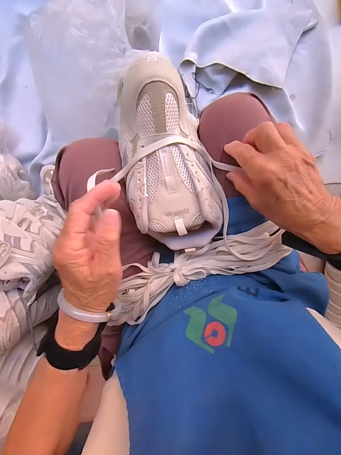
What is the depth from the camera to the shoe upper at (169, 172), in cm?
26.4
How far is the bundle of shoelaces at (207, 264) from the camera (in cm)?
31.4
